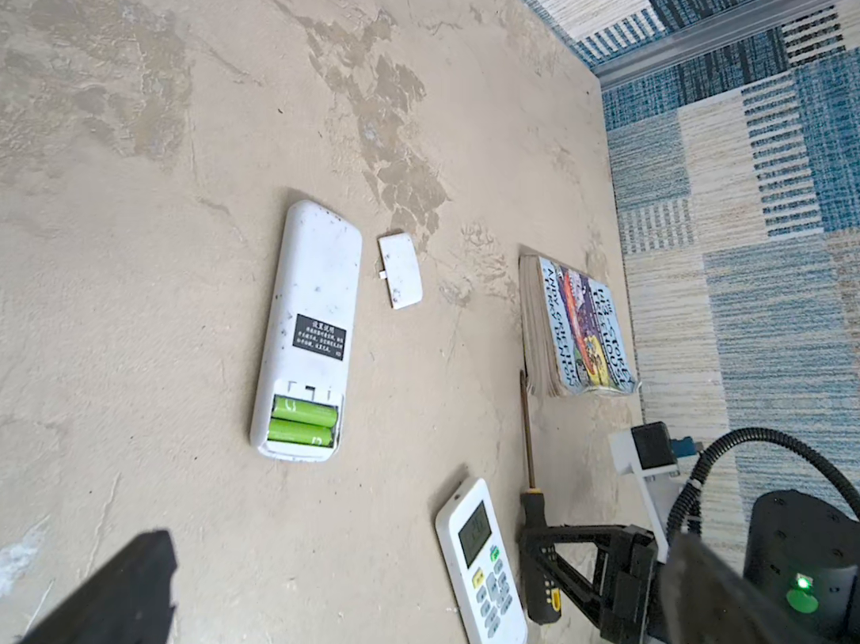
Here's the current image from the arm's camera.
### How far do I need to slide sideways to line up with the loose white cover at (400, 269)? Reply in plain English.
Seen from the wrist camera, the loose white cover is offset from the fingertips by 0.8 cm to the left.

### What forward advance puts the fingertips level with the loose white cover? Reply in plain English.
The gripper's remaining advance to be level with the loose white cover is 27.8 cm.

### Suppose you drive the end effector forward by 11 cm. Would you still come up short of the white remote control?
Yes.

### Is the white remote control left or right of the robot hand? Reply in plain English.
The white remote control is positioned to the gripper's left.

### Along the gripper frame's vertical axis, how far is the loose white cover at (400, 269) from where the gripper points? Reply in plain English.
In the tool frame, the vertical correction needed to align with the loose white cover at (400, 269) is 9.0 cm down.

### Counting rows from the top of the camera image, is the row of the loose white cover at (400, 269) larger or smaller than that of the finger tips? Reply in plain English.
The row number is smaller for the loose white cover at (400, 269).

